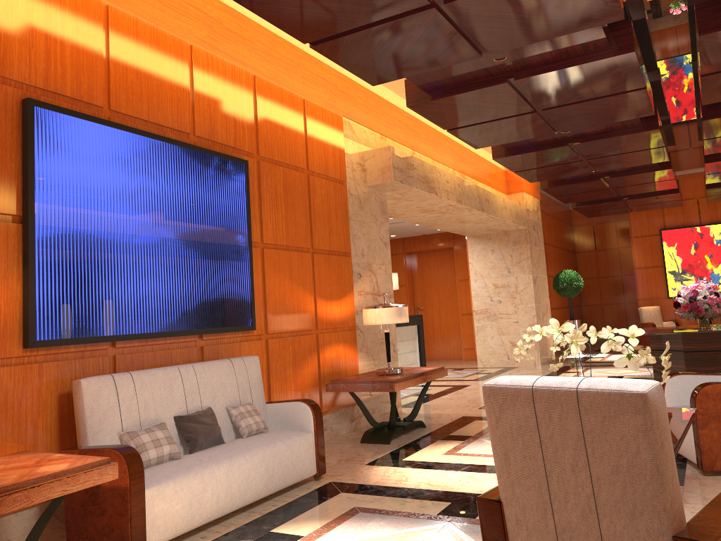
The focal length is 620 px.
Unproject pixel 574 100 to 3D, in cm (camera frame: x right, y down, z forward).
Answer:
(224, -152, 653)

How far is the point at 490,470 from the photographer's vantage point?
4.60 metres

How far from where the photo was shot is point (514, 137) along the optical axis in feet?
25.6

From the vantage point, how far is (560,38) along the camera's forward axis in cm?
521

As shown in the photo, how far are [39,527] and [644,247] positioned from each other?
51.7 feet

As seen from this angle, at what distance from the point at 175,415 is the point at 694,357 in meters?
6.41

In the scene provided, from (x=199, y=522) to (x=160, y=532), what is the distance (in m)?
0.29

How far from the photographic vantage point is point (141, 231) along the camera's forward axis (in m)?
4.28

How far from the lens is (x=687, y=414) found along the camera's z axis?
3653 mm

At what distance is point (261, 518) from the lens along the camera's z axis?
3810mm

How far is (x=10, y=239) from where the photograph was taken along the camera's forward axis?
3.52 meters

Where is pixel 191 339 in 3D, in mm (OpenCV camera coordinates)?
(-1259, 696, 4637)

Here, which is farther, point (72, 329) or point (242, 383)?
point (242, 383)

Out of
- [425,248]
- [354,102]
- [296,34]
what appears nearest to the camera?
[296,34]

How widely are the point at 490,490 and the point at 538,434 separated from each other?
373mm

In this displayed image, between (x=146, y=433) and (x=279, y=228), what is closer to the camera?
(x=146, y=433)

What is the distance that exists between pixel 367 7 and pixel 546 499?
343 centimetres

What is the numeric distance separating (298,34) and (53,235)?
222 cm

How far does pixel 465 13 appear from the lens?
4448 mm

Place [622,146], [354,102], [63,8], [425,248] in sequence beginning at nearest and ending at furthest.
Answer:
[63,8], [354,102], [622,146], [425,248]

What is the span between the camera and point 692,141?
1221 cm

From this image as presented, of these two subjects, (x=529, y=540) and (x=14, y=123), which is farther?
(x=14, y=123)

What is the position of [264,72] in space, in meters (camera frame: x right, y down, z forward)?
(-0.91, -1.63, 5.88)
